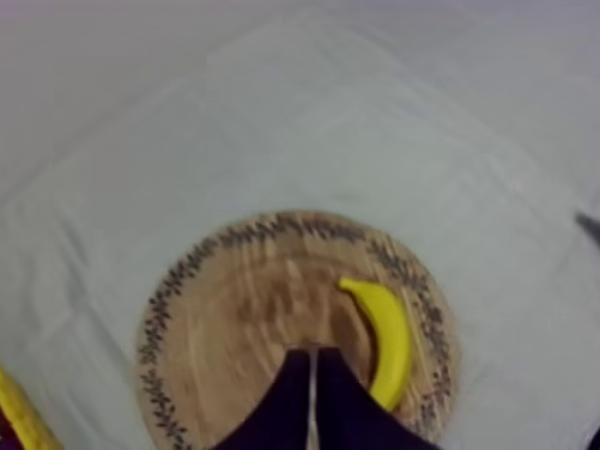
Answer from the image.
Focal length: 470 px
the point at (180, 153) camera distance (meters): 0.605
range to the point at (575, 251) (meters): 0.489
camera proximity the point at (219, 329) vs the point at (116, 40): point at (219, 329)
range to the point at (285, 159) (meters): 0.586
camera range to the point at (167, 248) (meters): 0.537
